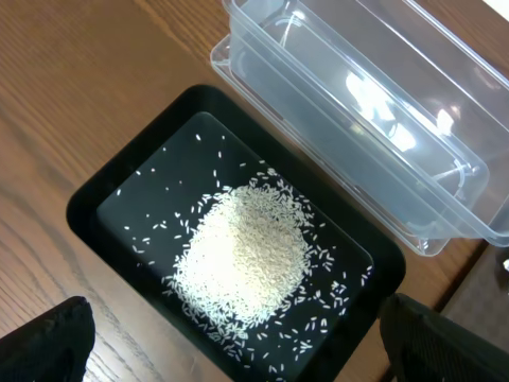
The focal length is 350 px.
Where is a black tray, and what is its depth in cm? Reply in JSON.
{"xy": [103, 212], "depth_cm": 33.3}
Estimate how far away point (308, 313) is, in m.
0.335
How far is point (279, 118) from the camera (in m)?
0.375
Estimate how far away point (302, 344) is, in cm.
32.8
